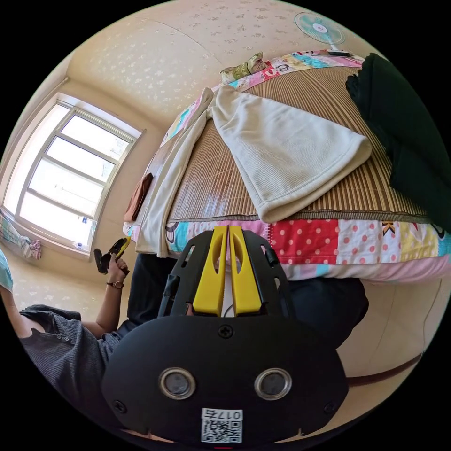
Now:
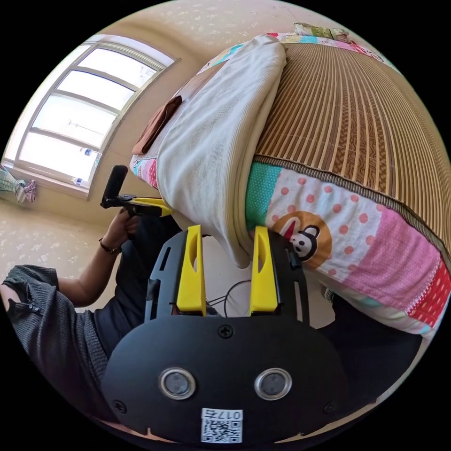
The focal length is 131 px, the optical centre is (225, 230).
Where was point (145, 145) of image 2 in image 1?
[133, 215]
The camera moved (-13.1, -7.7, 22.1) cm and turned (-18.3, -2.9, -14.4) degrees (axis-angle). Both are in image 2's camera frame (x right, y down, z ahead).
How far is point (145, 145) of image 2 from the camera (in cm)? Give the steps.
Match in image 1: (133, 215)
Lens distortion: too large to triangulate
Depth by eye ≈ 51.9 cm
